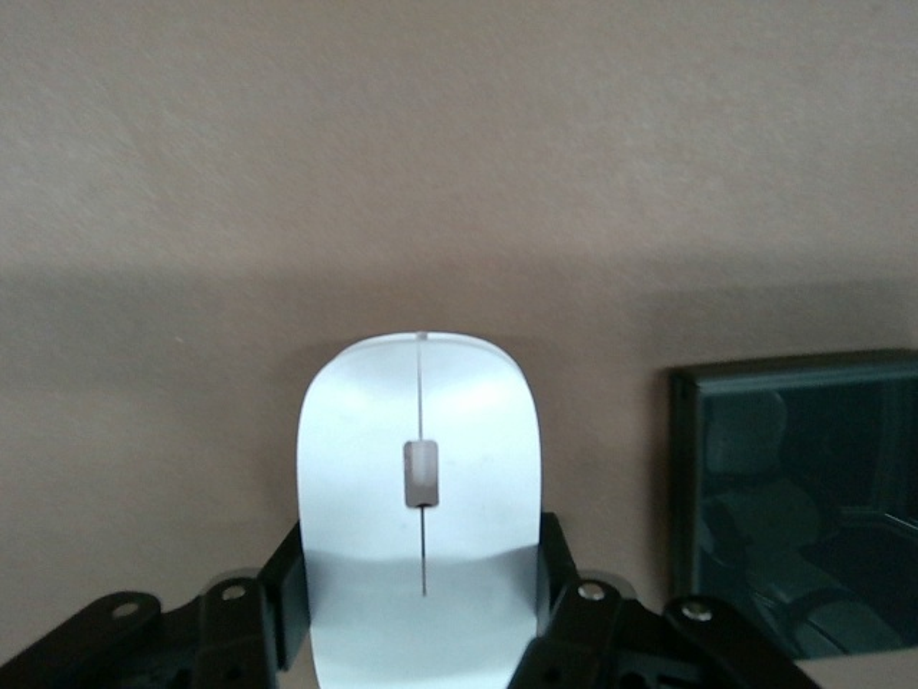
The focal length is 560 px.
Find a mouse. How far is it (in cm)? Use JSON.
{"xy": [419, 451], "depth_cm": 12.0}
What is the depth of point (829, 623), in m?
0.150
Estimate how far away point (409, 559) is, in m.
0.124
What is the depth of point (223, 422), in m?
0.142
